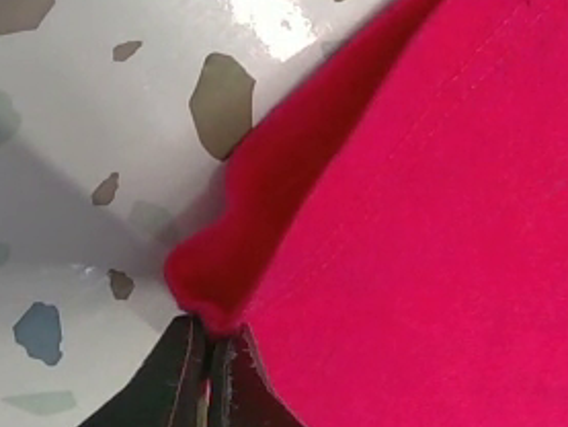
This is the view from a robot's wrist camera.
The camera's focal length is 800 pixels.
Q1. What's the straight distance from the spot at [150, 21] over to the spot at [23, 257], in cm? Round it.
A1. roughly 5 cm

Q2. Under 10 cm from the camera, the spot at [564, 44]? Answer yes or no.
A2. no

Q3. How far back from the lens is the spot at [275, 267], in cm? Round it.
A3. roughly 16 cm

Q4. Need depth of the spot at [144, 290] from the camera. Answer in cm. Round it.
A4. roughly 16 cm

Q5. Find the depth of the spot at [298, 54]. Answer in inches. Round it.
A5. roughly 6 in

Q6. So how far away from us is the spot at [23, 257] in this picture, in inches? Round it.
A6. roughly 6 in

